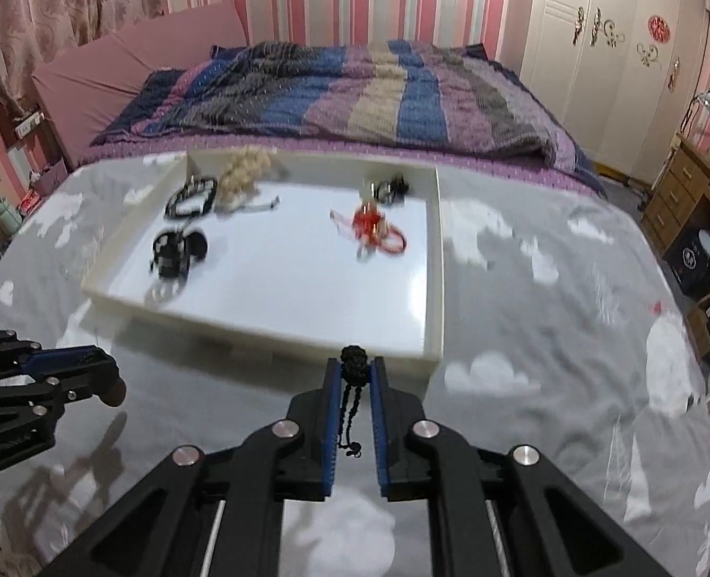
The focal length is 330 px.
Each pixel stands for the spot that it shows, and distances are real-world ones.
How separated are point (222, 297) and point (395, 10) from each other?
272.0 centimetres

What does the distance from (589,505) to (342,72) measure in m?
1.647

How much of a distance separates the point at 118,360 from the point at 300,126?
37.63 inches

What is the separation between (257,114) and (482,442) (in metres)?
1.179

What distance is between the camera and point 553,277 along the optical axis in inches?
11.38

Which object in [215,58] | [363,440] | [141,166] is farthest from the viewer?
[215,58]

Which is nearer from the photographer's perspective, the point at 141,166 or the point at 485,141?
the point at 141,166

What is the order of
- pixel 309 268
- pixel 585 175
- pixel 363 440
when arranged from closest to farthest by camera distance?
pixel 363 440 < pixel 309 268 < pixel 585 175

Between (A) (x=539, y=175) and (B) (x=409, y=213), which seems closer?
(B) (x=409, y=213)

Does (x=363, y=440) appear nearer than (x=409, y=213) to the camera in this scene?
Yes

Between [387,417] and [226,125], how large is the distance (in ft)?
4.034

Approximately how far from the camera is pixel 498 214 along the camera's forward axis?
1.132ft

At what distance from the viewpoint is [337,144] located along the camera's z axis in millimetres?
957

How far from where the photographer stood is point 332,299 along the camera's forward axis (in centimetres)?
27.4

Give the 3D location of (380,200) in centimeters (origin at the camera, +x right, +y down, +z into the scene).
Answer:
(2.8, -9.6, 35.0)

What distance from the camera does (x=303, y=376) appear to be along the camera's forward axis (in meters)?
0.231

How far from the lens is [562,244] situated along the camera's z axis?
1.043 ft

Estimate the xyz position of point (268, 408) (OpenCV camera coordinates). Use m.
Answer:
(-0.061, 0.085, 0.214)

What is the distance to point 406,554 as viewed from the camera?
0.153m

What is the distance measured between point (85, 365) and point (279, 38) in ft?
9.846

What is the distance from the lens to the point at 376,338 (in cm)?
25.2

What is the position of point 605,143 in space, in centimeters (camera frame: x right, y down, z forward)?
(190.6, -108.9, 175.3)

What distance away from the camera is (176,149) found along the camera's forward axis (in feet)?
3.260
